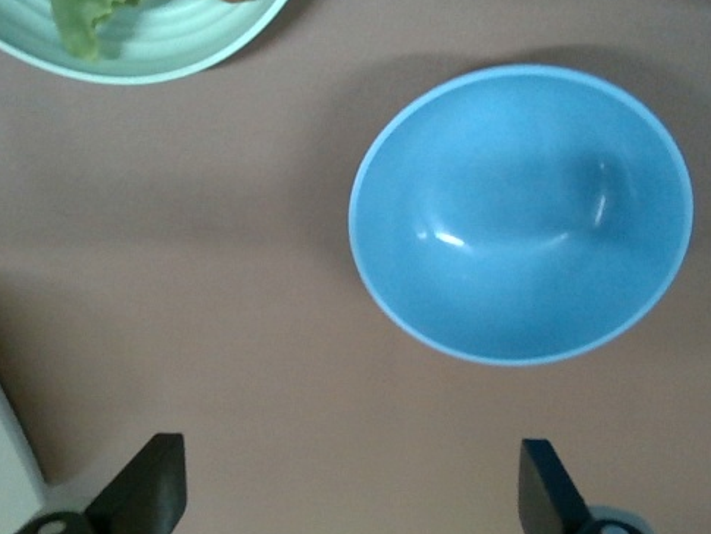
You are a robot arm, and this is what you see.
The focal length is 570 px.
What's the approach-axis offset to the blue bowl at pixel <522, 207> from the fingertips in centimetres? 11.6
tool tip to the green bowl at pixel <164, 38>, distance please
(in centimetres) 19.7
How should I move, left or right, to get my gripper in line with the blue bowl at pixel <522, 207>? right
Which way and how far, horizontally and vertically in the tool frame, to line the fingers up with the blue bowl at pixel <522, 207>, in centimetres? 7.4 right, 7.5 up
